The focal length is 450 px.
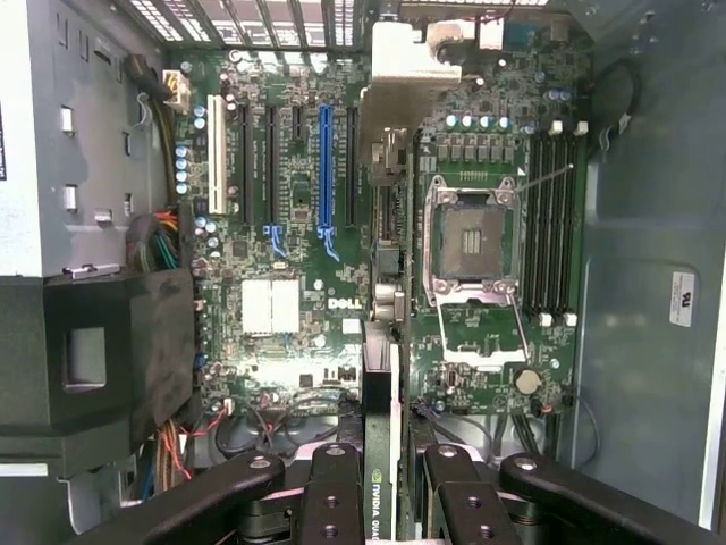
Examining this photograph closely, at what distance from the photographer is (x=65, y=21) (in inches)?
8.64

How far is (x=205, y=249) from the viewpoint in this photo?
348 mm

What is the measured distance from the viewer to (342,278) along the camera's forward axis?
355 mm

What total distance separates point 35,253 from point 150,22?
18.1cm

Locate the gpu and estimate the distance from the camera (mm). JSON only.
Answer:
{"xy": [380, 392], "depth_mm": 132}

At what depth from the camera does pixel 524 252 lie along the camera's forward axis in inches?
14.10

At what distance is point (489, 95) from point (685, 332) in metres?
0.213

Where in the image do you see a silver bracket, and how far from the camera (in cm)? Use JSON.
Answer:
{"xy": [414, 51], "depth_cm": 10.9}

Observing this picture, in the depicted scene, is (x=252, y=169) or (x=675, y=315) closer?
(x=675, y=315)

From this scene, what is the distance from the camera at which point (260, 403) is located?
0.361 m

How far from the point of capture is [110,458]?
0.774 feet

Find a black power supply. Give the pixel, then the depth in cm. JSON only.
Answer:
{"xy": [96, 353], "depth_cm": 22.5}

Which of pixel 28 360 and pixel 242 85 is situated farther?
pixel 242 85

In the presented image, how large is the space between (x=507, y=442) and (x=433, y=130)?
274 mm

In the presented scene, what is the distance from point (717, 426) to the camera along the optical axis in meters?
0.220

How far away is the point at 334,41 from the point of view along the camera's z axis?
32.0 centimetres

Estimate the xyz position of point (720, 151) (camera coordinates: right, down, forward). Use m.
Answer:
(0.185, -0.065, 0.227)

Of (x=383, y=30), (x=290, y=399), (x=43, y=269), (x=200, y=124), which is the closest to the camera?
(x=383, y=30)

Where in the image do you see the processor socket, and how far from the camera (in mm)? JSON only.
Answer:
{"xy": [475, 243], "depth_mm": 355}

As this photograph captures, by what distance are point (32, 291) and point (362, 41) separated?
0.262 meters

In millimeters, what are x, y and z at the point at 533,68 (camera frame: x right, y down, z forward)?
(133, -162, 344)
